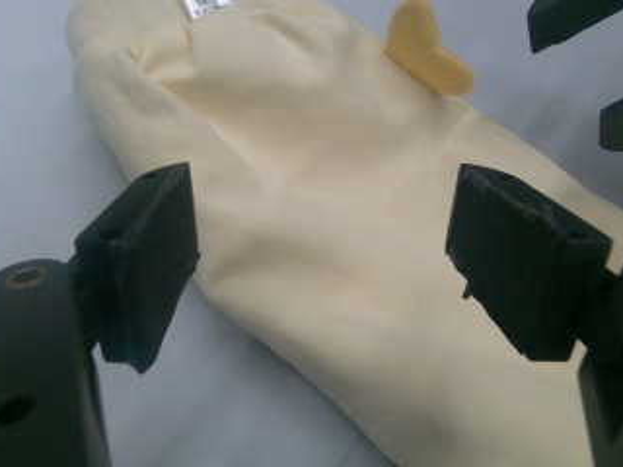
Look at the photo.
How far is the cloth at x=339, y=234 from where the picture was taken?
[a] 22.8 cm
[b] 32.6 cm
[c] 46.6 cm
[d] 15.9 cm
[d] 15.9 cm
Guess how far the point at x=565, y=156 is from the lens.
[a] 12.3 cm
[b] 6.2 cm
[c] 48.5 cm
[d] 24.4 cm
[d] 24.4 cm
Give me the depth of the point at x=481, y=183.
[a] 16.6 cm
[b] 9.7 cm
[b] 9.7 cm
